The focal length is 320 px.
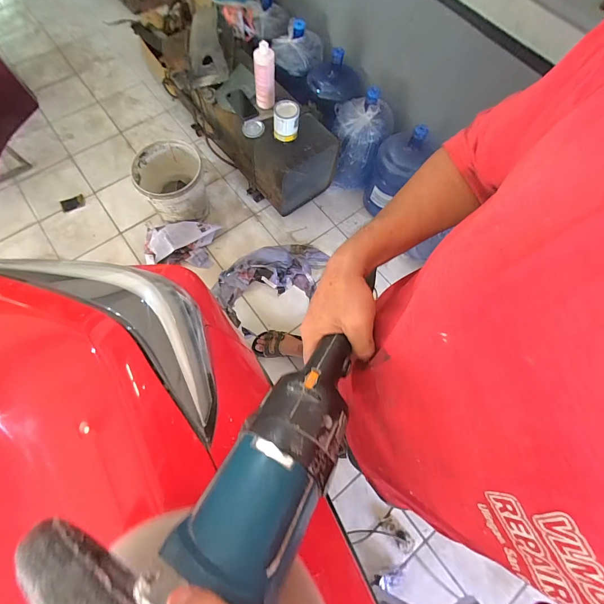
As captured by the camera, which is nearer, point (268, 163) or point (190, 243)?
point (268, 163)

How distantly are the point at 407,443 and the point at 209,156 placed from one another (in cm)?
173.0

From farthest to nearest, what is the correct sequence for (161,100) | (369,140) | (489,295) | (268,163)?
(161,100) > (369,140) > (268,163) > (489,295)

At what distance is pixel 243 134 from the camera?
1248 mm

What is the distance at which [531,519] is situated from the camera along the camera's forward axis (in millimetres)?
219

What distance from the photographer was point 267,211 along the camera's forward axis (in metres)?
1.633

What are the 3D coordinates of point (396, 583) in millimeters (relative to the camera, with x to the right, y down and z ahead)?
(309, 931, 1171)

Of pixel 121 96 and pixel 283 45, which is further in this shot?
pixel 121 96

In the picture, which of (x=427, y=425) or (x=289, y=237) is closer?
(x=427, y=425)

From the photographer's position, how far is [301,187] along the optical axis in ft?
4.807

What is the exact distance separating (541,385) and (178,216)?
4.833ft

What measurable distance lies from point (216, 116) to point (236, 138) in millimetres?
137

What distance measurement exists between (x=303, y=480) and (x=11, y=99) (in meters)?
1.740

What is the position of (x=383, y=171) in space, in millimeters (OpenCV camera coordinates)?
(353, -576, 1402)

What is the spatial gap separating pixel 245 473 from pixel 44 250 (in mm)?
1705

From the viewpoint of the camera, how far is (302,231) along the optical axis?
158.3 cm

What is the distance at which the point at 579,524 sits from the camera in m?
0.192

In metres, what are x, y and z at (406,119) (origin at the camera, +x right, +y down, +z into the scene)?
(0.445, -0.787, 1.365)

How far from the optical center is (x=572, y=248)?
7.50 inches

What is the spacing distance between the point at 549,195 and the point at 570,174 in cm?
1.5

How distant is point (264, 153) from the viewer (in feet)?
4.087

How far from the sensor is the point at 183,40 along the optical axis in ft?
4.609

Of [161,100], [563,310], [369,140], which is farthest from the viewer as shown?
[161,100]
